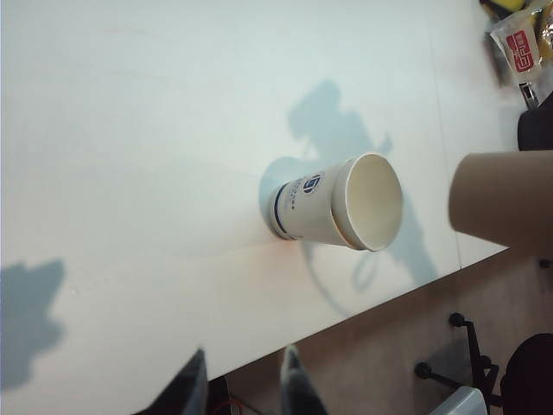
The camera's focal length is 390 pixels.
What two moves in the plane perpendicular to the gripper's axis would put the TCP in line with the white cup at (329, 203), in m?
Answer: 0.041 m right, then 0.059 m down
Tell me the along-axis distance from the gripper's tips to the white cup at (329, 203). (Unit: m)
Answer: 0.193 m
